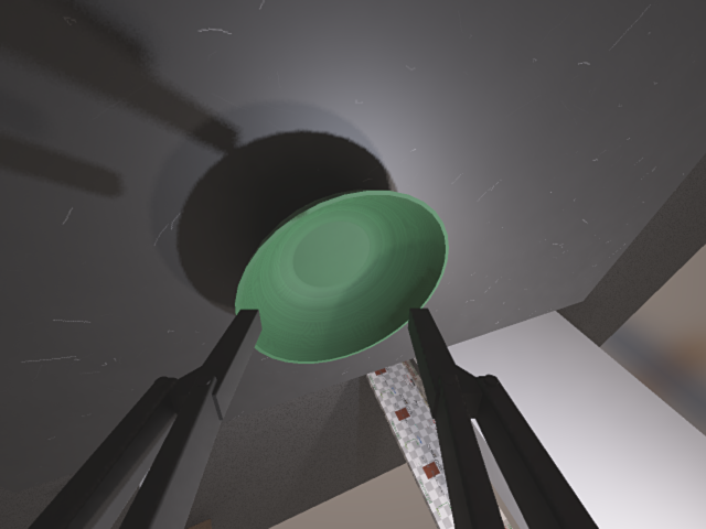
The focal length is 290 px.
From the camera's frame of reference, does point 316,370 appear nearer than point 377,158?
No

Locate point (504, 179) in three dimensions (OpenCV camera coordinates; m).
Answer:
(0.159, -0.090, 0.310)

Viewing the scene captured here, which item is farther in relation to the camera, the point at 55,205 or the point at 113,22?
the point at 55,205

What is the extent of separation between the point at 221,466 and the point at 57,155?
2.456m

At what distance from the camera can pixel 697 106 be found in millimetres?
361

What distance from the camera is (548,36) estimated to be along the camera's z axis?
9.04 inches

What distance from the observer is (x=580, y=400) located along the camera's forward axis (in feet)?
4.185

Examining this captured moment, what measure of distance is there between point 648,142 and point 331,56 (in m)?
0.426

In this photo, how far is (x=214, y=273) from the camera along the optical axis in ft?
0.807

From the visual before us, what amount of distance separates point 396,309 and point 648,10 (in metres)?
0.337

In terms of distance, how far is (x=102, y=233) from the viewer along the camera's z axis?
19.4 cm

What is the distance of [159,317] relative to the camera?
0.252 metres

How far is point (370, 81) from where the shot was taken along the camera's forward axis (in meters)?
0.199

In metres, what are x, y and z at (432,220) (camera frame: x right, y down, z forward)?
(0.063, -0.034, 0.233)

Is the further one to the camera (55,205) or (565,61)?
(565,61)

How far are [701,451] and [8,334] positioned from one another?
1.984 m

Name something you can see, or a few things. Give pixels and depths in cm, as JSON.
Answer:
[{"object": "bowl", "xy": [343, 274], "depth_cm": 30.0}]

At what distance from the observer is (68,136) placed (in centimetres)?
15.9
